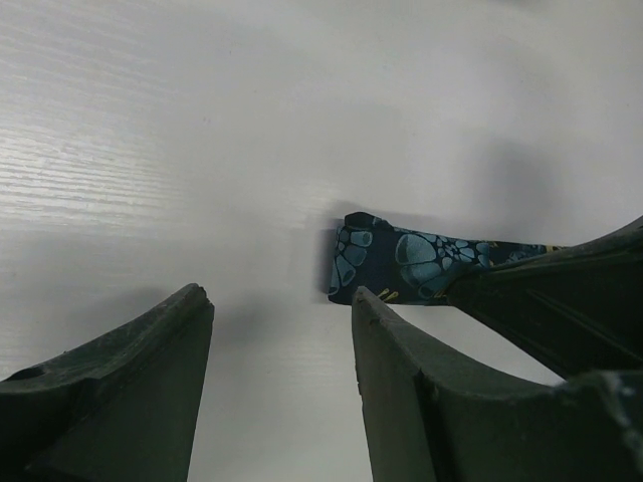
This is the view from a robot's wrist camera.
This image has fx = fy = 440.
Q: How far does the camera sit from the point at <74, 173> (centimetres)? Round it. Format: JSON
A: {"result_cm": 16}
Q: How far from the point at <620, 234> is the point at <276, 337> (centimetres)? Round it. Format: JSON
A: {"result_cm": 17}
Q: The point at <207, 103> and the point at <572, 75>: which is further from the camera? Format: JSON
A: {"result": "point at <572, 75>"}
